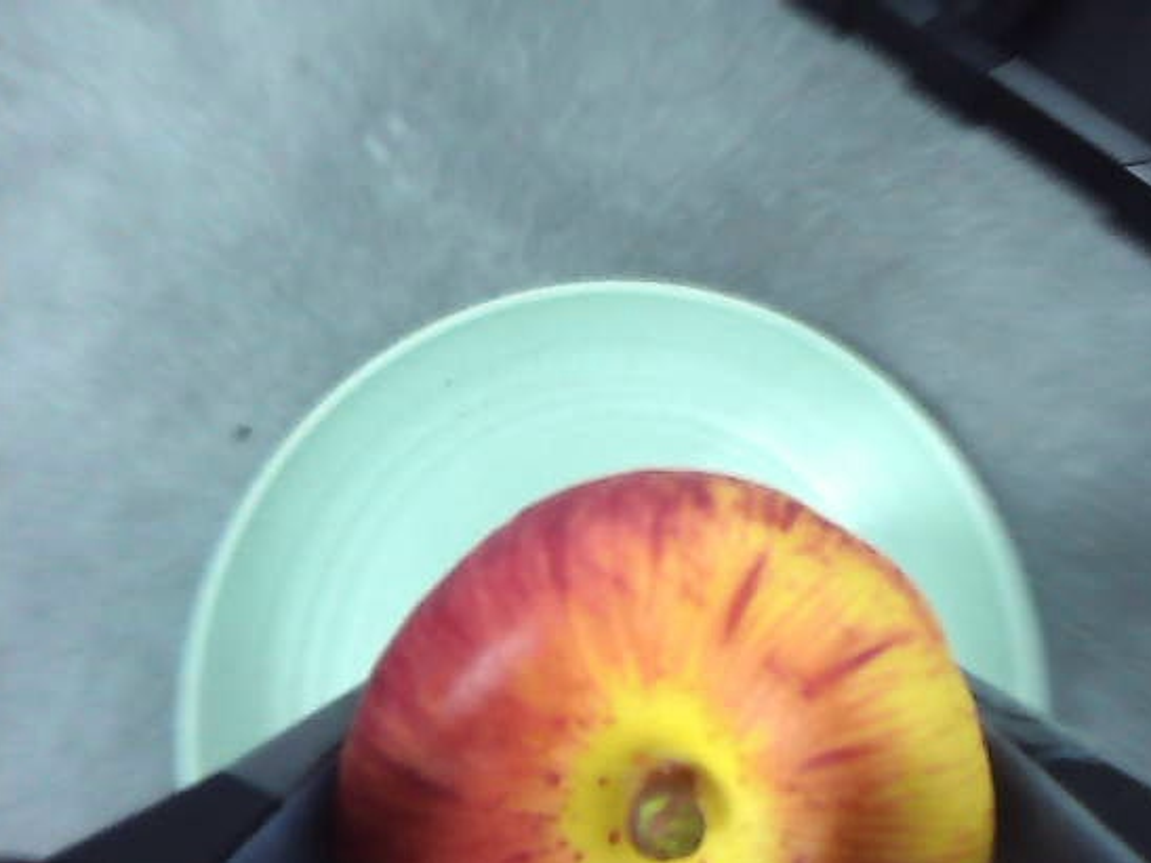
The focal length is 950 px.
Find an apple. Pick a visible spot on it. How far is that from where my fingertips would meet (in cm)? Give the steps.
Where the fingertips would meet: pixel (672, 685), depth ≈ 13.4 cm
Apple: pixel (672, 710), depth ≈ 8.7 cm
Ahead = object depth - fingertip depth = 8.7 - 13.4 = -4.7 cm
Right of the fingertips ≈ 0.0 cm
Down from the fingertips ≈ -0.7 cm
Total distance = √(ahead² + right² + down²) = √((-4.7)² + 0.0² + (-0.7)²) = 4.8 cm
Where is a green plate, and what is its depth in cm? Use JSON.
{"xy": [541, 390], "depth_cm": 26.6}
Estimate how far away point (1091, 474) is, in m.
0.246
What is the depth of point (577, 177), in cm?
28.2
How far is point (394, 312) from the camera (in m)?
0.278
